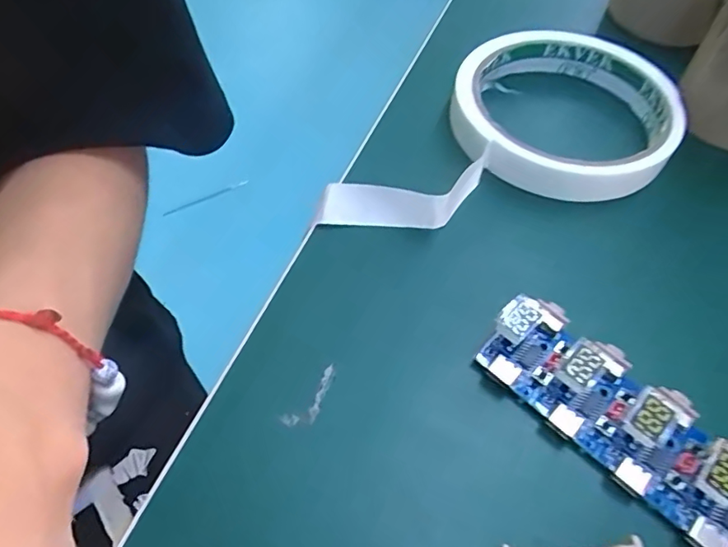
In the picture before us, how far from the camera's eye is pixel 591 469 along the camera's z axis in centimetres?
15.7

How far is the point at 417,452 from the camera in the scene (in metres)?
0.16

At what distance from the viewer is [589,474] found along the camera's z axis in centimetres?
15.7

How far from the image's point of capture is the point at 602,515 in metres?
0.15

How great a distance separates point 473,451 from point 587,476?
3.3cm

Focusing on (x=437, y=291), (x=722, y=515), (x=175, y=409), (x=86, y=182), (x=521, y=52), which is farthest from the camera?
(x=175, y=409)

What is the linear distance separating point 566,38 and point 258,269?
206.8 centimetres

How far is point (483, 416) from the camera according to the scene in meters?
0.17

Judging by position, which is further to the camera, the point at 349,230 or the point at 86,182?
the point at 86,182

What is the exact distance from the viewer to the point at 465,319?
0.19 meters

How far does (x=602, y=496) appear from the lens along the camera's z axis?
154mm

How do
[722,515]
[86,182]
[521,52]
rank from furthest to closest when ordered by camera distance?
[521,52], [86,182], [722,515]

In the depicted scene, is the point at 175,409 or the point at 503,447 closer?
the point at 503,447

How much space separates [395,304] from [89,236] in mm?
119

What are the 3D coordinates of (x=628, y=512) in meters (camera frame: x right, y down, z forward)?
(0.074, 0.066, 0.151)

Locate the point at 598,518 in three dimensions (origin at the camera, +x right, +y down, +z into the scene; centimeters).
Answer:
(6.5, 6.8, 15.1)

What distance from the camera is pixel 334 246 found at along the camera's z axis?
0.20 m

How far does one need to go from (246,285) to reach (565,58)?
6.788ft

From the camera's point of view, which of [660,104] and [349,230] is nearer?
[349,230]

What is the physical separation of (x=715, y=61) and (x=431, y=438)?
7.51 inches

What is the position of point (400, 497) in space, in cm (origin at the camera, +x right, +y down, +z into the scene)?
(1.1, 6.5, 15.7)

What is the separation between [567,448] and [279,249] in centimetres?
198.3

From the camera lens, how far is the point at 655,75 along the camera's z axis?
0.23 m
